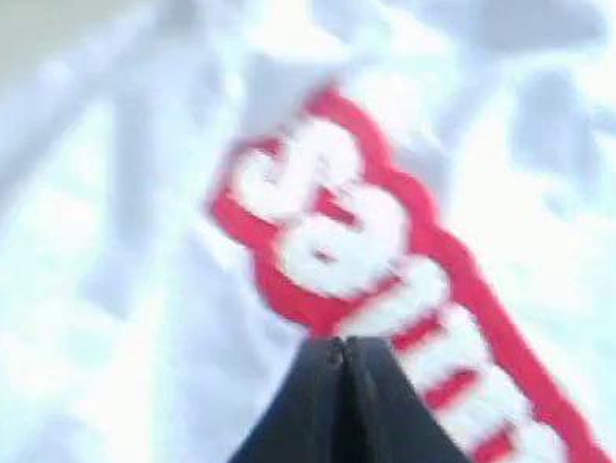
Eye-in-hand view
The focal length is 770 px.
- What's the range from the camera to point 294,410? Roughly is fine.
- 9 centimeters
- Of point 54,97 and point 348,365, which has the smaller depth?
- Point 348,365
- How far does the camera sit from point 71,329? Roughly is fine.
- 28 centimeters
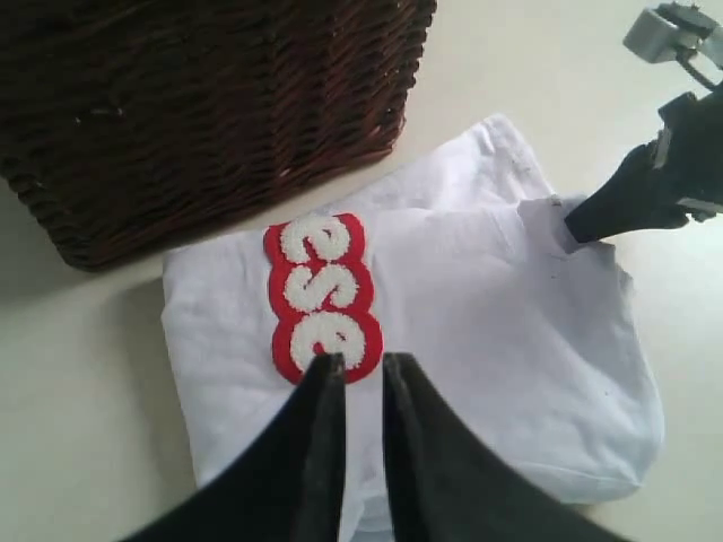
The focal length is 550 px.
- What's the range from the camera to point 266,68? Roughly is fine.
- 30 centimeters
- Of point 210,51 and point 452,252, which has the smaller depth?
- Point 210,51
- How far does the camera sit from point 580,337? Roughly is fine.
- 37 centimeters
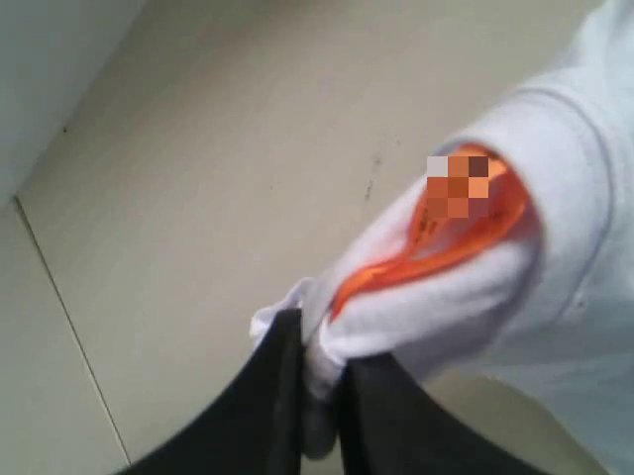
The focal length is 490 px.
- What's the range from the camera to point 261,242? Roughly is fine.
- 45 centimeters
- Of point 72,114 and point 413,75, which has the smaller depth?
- Point 413,75
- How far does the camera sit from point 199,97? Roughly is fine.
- 52 centimeters
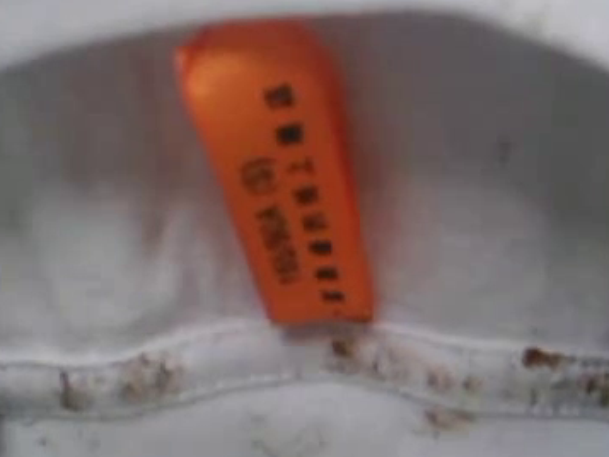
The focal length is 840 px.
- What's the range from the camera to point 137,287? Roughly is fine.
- 11 centimeters
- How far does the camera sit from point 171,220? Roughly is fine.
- 11 centimeters
